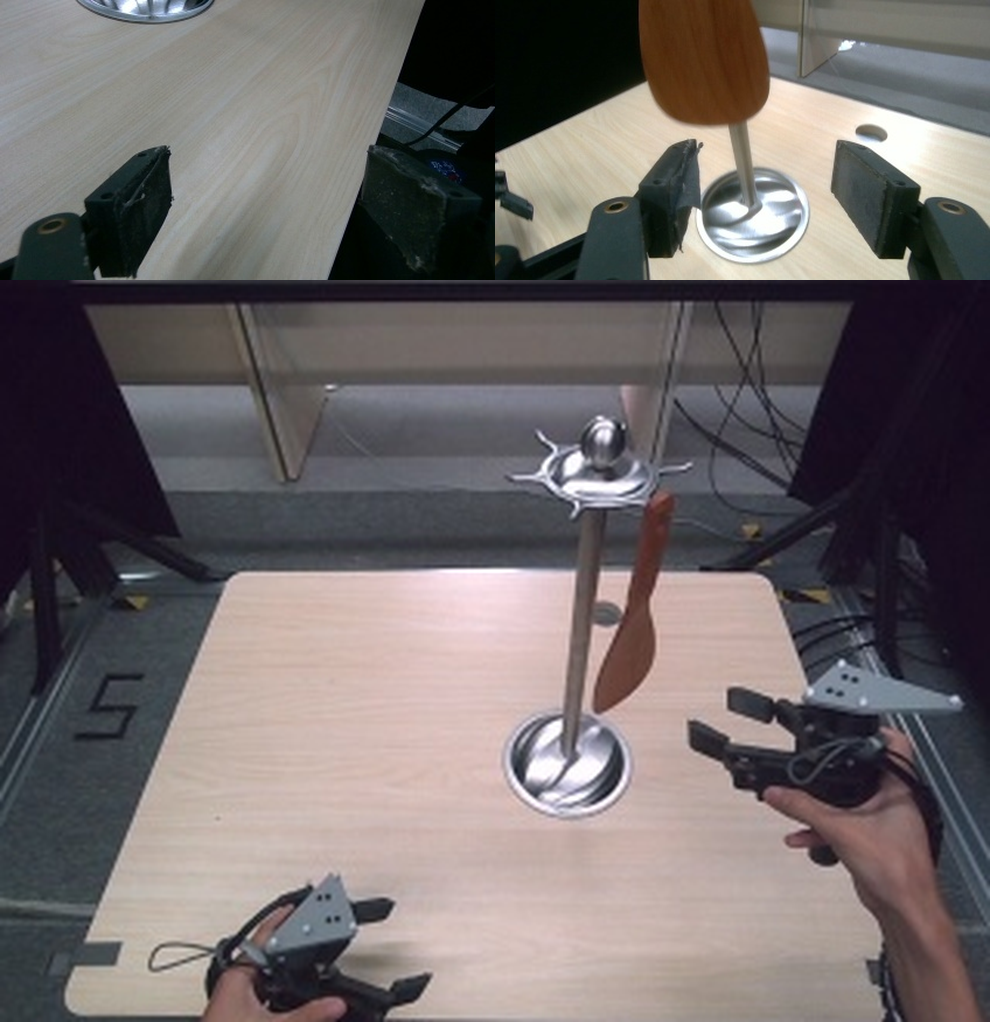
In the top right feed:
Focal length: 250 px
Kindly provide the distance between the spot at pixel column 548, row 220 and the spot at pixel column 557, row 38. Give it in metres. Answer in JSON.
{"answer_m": 0.65}

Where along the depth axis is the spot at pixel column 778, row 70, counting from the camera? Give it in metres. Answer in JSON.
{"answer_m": 2.26}

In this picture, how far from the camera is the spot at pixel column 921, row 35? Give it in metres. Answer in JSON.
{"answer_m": 1.45}

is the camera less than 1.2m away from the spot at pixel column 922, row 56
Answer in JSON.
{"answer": false}

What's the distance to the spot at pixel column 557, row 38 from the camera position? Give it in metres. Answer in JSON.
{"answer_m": 0.76}

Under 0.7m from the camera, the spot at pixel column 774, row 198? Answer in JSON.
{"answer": true}

